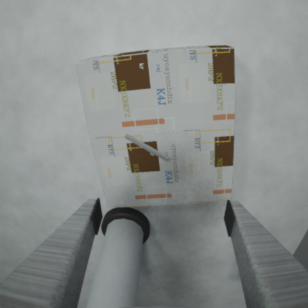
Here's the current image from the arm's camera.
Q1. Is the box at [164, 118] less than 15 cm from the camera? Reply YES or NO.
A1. NO

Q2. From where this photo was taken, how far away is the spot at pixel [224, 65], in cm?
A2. ~27 cm

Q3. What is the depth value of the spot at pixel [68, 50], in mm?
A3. ~323 mm

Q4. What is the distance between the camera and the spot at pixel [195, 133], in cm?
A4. ~32 cm

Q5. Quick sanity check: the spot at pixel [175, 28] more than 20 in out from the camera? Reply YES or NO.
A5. NO

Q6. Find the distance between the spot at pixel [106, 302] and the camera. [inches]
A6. ~11 in

